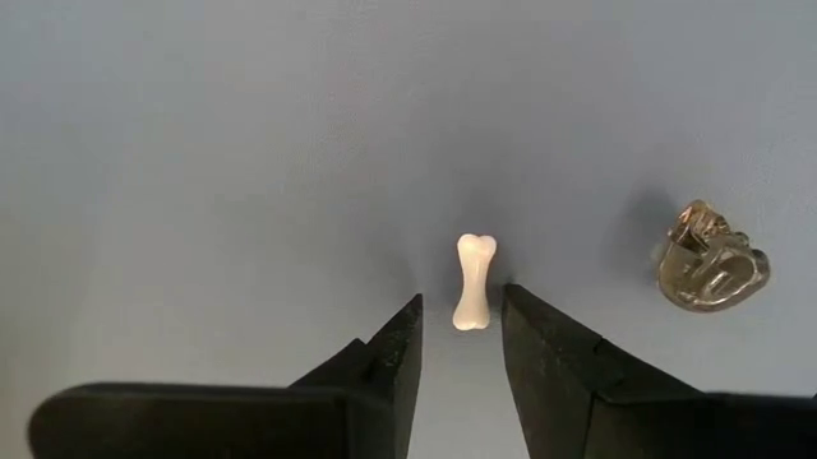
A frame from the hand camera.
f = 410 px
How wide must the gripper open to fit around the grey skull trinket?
2.1 centimeters.
